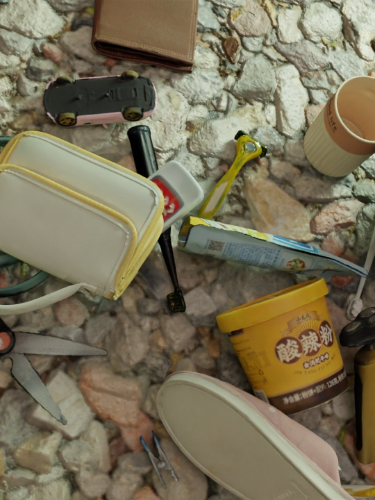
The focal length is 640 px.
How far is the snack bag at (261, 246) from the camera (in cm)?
67.5
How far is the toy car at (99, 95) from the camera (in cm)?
70.6
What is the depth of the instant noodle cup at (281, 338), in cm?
65.3
